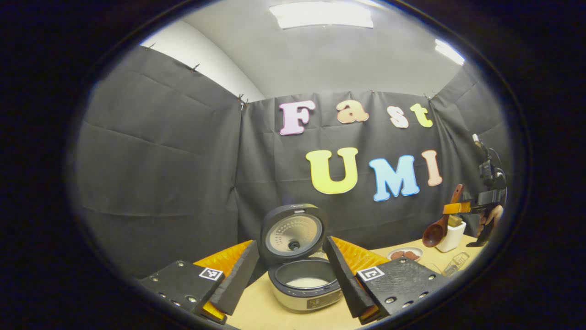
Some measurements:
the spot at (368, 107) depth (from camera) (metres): 1.086
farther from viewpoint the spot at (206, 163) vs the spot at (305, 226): spot at (206, 163)
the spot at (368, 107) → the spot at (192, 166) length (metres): 1.474
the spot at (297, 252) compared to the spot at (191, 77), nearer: spot at (297, 252)
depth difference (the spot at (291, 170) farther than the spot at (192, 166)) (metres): 0.308
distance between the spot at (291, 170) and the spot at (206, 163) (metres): 0.603
